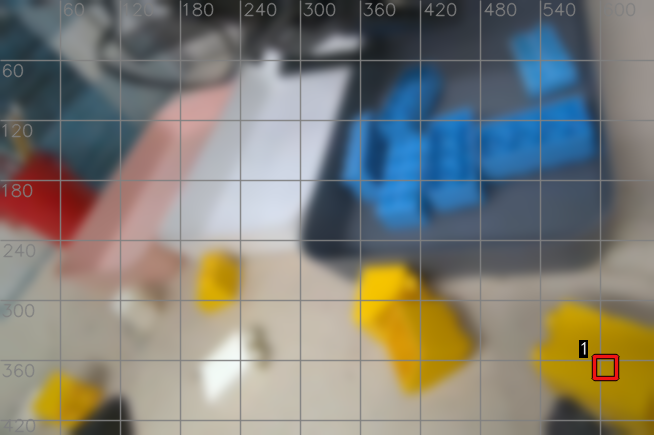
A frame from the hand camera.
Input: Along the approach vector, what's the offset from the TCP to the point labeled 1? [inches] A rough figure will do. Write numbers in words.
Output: two inches
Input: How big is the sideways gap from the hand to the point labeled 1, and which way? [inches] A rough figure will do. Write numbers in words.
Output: four inches to the right
